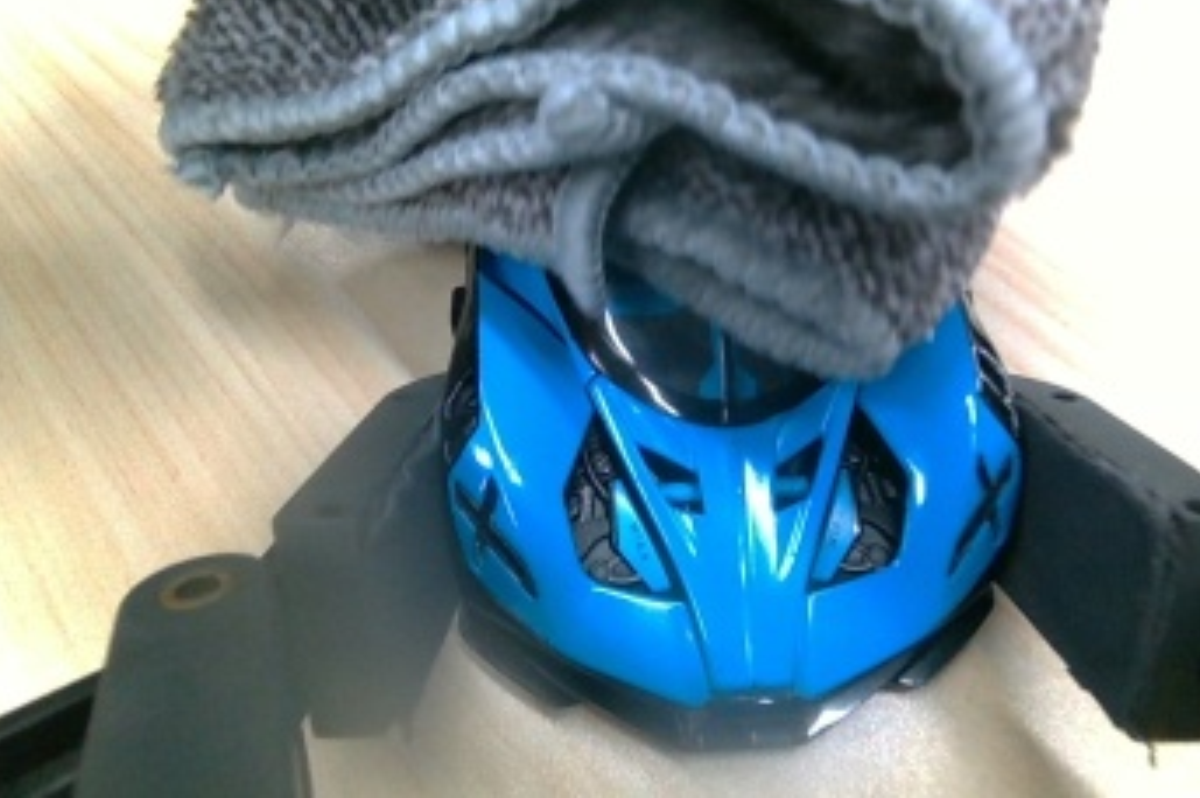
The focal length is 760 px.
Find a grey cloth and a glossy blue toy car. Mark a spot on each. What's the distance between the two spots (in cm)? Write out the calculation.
Grey cloth: at (764, 127), depth ≈ 6.3 cm
Glossy blue toy car: at (732, 519), depth ≈ 7.3 cm
Gap across the image ≈ 3.4 cm
Depth gap = 7.3 - 6.3 = 1.0 cm
Straight-line distance = √(gap across the image² + depth gap²) = √(3.4² + 1.0²) = 3.5 cm
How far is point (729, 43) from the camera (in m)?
0.070
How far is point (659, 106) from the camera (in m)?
0.071
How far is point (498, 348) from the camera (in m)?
0.079
